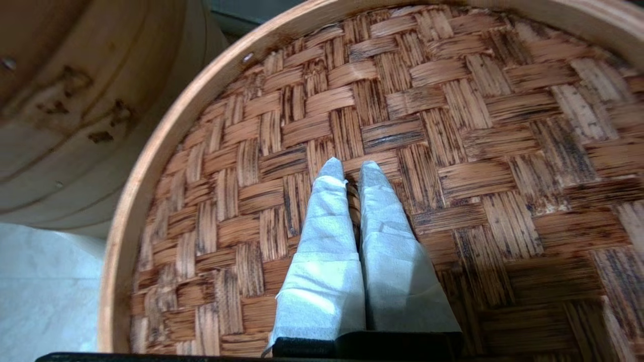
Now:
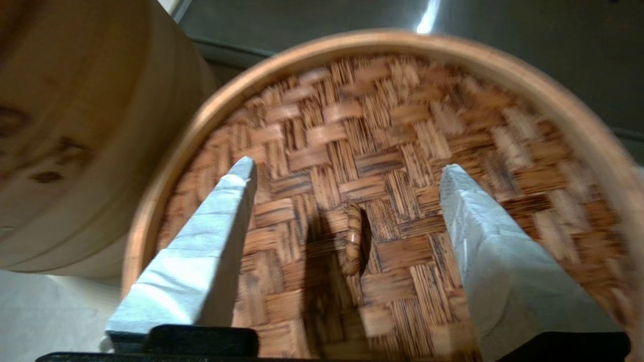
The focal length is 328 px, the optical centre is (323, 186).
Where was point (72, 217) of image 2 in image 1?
[114, 177]
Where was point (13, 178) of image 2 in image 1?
[73, 136]
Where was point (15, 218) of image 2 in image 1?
[68, 175]
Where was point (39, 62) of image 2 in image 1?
[105, 27]
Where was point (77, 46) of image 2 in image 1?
[134, 13]
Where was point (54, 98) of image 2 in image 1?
[113, 61]
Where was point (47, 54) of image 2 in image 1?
[111, 19]
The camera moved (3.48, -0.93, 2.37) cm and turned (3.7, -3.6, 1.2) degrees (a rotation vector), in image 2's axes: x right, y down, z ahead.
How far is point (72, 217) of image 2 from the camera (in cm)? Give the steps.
Match in image 1: (114, 177)
Lens distortion: small
Corrected for the turn = (114, 177) rotated by (-3.7, 3.6, -1.2) degrees = (142, 202)
Parallax in x = 142 - 72 = 70 px
Pixels from centre = 142 - 323 = -181 px
Depth = (focal length * move right - pixels from centre * move ahead) / parallax = (328 * 3.48 - (-181) * 2.37) / 70 = (1141.44 - (-428.97)) / 70 = 1570.41 / 70 = 22.4 cm
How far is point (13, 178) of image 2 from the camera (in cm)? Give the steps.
Match in image 1: (73, 136)
Lens distortion: small
Corrected for the turn = (73, 136) rotated by (-3.7, 3.6, -1.2) degrees = (105, 164)
Parallax in x = 105 - 13 = 92 px
Pixels from centre = 105 - 323 = -218 px
Depth = (focal length * move right - pixels from centre * move ahead) / parallax = (328 * 3.48 - (-218) * 2.37) / 92 = (1141.44 - (-516.66)) / 92 = 1658.1 / 92 = 18.0 cm
